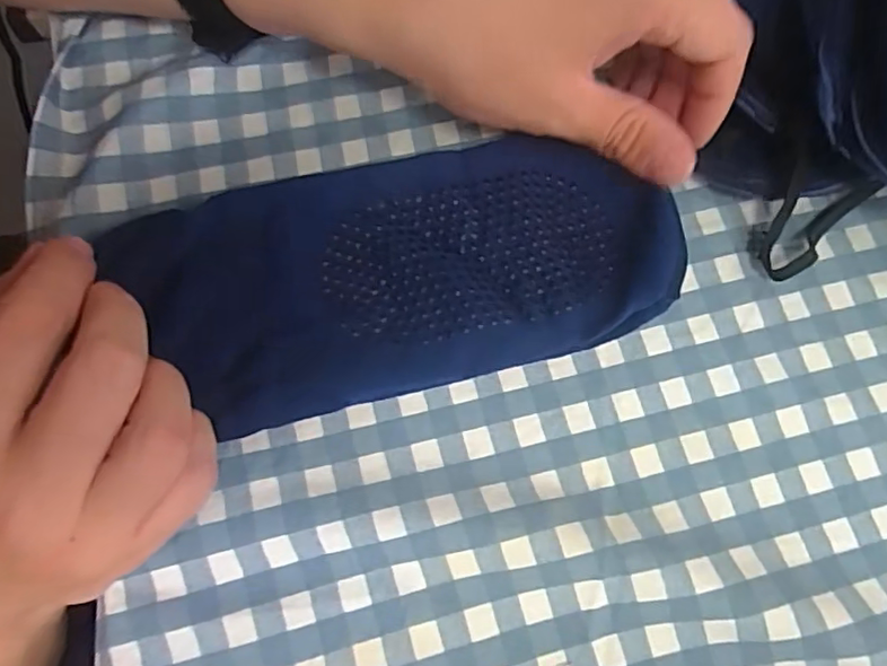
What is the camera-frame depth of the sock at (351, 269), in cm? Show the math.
Opposite edges: (149, 337), (674, 202)
Actual size parallel to the image plane: about 19.1 cm
Size in pixels = sqrt((674 - 149)^2 + (337 - 202)^2) = 542 px
Focal length: about 630 px
Distance = focal length * actual size / size in pixels = 630 * 19.1 / 542 = 22.2 cm
